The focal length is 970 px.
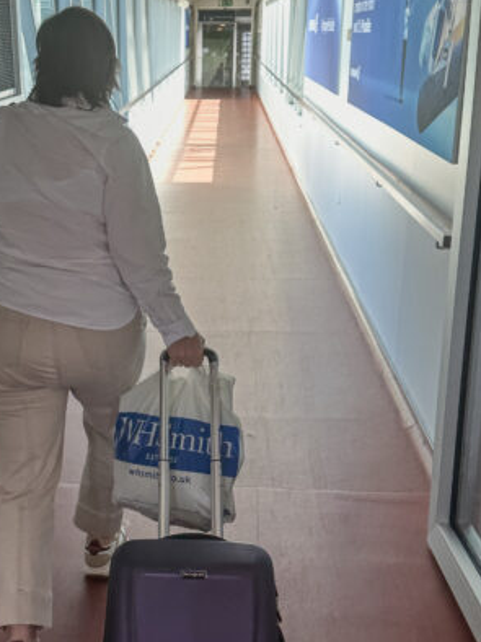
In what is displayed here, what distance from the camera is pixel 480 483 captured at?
3138mm

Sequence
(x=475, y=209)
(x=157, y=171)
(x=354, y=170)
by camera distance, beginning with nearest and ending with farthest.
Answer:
(x=475, y=209)
(x=354, y=170)
(x=157, y=171)

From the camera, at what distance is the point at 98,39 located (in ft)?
7.43

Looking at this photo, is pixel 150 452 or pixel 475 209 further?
pixel 475 209

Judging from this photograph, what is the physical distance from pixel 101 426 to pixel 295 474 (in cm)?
142

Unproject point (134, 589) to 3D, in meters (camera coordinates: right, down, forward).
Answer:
(-0.21, 0.54, 1.94)

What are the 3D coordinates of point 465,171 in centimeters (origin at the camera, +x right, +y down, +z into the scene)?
(66, -44, 298)

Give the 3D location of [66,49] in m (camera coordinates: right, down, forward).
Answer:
(-0.40, -0.63, 2.23)

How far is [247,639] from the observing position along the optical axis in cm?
194

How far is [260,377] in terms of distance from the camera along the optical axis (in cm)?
495

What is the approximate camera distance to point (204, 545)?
2.00 metres

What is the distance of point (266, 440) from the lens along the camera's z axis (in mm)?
4192

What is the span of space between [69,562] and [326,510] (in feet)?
3.26

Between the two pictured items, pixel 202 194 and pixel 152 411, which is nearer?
pixel 152 411

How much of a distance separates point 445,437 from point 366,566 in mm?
498

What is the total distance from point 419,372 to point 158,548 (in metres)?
2.63

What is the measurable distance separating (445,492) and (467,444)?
0.61ft

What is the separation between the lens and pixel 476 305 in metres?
3.09

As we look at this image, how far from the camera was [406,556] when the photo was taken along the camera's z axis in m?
3.30

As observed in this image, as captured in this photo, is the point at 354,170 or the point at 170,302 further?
the point at 354,170

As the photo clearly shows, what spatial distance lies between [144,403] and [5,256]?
0.49m

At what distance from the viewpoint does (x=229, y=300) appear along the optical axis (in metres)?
6.28

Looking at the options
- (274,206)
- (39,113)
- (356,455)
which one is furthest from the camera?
(274,206)
